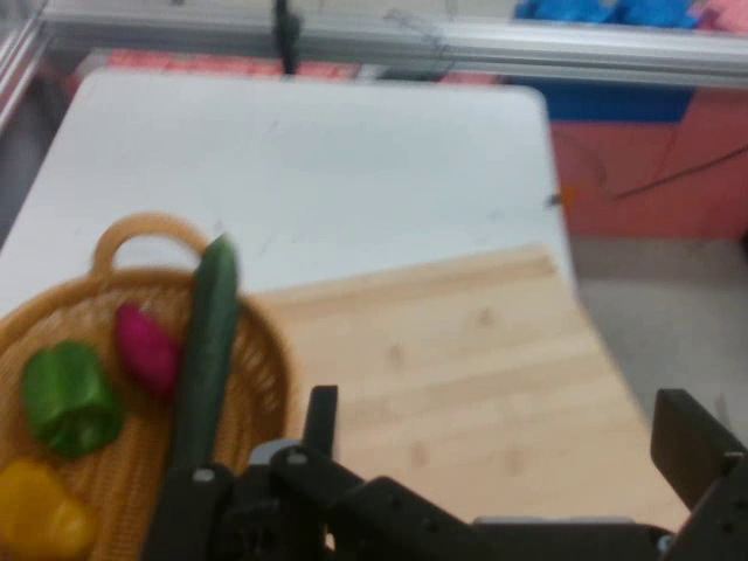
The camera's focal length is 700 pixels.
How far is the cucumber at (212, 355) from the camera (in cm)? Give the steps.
Real size ≈ 3.6 cm
Edge pixels: (184, 351), (231, 359)
Size in pixels = √((231 - 184)² + (359 - 351)²) = 48 px
Depth = focal length · real size / size in pixels = 700 · 3.6 / 48 = 52.5 cm
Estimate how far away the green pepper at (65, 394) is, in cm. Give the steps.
Real size ≈ 8.9 cm
Edge pixels: (43, 349), (94, 451)
Size in pixels = √((94 - 43)² + (451 - 349)²) = 114 px
Depth = focal length · real size / size in pixels = 700 · 8.9 / 114 = 54.6 cm
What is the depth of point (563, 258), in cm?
74.0
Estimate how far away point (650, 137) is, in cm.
150.3
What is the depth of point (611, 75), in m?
0.981
